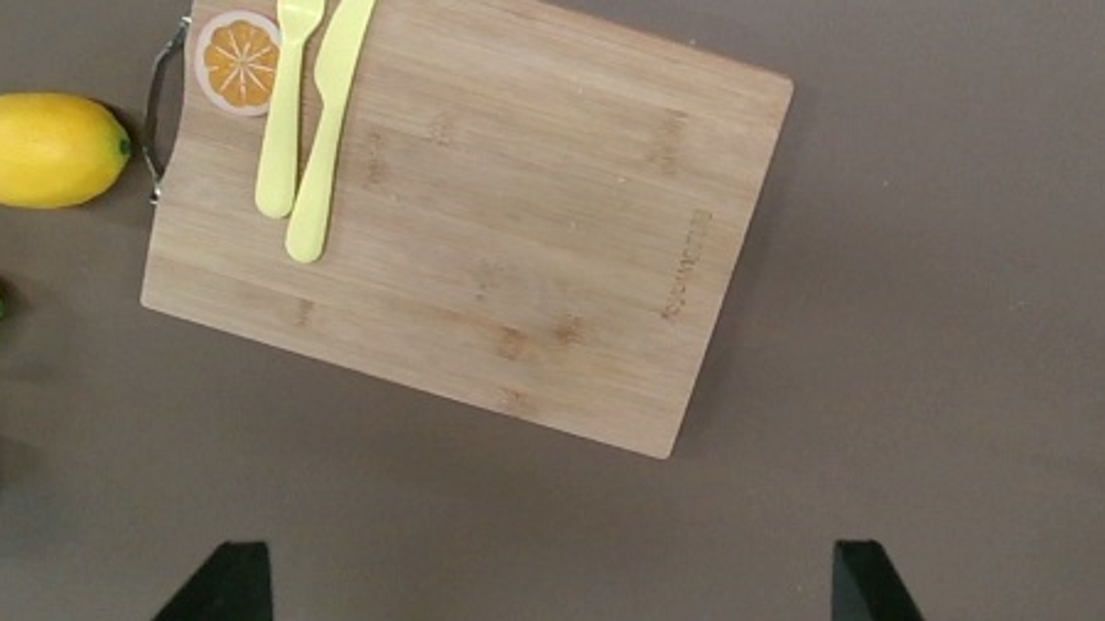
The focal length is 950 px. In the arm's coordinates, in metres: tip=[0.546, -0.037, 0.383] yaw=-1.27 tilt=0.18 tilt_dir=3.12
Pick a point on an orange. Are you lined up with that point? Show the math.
Orange: pixel (239, 42)
Going straight down, the gripper lands at: (634, 136)
Offset right in the picture ≈ -0.218 m
Offset up in the picture ≈ 0.055 m
Picture right, in the arm's axes = (cos(yaw), sin(yaw)) = (cos(-1.27), sin(-1.27)) = (0.296, -0.955)
Picture up, in the arm's axes = (-sin(yaw), cos(yaw)) = (0.955, 0.296)
Move = offset right × picture right + offset up × picture up = -0.218 × (0.296, -0.955) + 0.055 × (0.955, 0.296) = (-0.012, 0.224) m
New position = tip + move = (0.546, -0.037) + (-0.012, 0.224) = (0.534, 0.187) m
Length of the move = √((-0.012)² + 0.224²) = 0.224 m
Lined up (within 0.02 m)? 0.224 ≥ 0.02, so no
